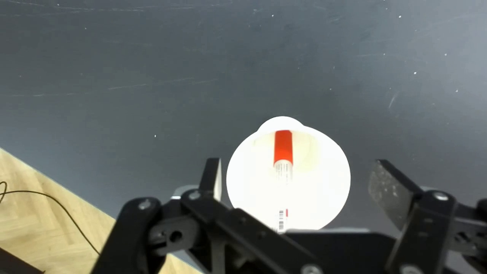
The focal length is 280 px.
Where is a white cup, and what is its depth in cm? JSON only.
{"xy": [317, 193], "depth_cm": 23.9}
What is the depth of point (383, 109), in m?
0.290
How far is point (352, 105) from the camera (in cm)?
29.2
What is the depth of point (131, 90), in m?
0.311
